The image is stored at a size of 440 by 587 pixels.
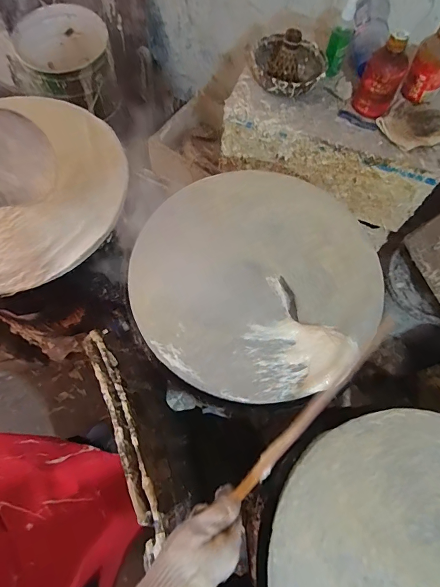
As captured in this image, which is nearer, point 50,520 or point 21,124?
point 21,124

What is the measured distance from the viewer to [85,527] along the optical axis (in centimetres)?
50.5

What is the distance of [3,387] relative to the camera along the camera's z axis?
134.5cm

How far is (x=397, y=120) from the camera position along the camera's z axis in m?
0.732

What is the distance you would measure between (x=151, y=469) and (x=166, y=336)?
0.225 m

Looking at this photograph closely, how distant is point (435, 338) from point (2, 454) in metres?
1.202

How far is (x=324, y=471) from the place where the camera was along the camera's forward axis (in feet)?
1.559

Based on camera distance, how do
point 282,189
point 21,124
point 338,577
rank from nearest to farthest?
point 21,124
point 338,577
point 282,189

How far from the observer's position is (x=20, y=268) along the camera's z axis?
57.3 cm

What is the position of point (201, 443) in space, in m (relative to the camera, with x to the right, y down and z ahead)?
(-0.060, 0.474, 1.181)

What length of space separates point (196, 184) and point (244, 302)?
9.12 inches

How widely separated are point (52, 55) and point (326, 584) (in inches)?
68.34

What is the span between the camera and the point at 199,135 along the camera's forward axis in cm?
162.6

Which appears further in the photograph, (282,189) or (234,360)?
(282,189)

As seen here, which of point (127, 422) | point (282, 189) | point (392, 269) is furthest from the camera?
point (392, 269)

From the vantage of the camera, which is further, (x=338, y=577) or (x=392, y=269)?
(x=392, y=269)

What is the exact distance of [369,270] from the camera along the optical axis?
570mm

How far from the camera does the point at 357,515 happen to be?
1.504ft

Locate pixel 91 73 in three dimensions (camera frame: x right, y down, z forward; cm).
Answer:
(-41.2, -70.6, 121.2)

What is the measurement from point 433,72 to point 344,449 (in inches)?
27.44

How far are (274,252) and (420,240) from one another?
0.692 metres

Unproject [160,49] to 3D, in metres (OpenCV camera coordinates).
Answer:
(-0.230, -0.948, 1.472)

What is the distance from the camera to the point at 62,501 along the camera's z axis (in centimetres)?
47.9
